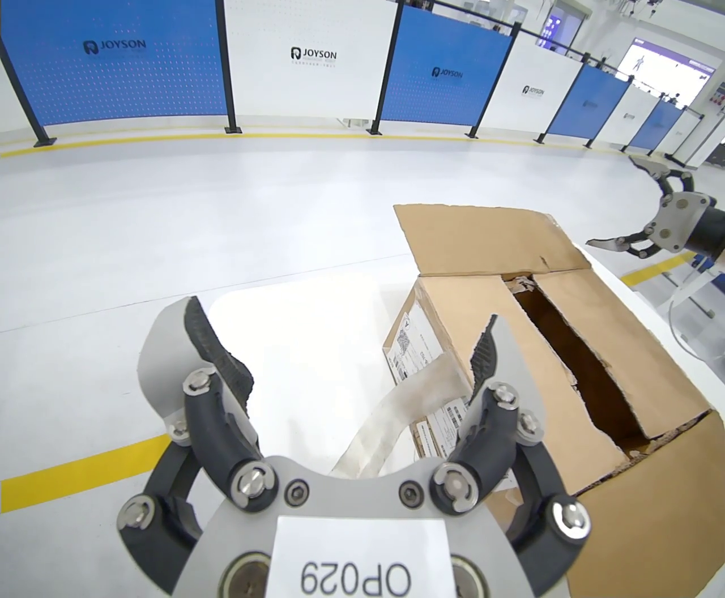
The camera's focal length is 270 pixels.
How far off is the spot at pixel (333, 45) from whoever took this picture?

approximately 215.4cm

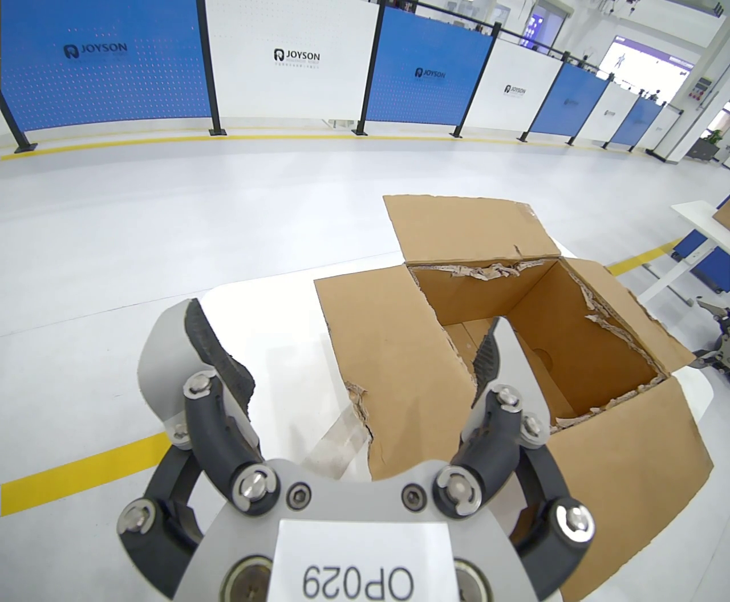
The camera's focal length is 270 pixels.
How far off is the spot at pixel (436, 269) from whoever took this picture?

approximately 36.9cm

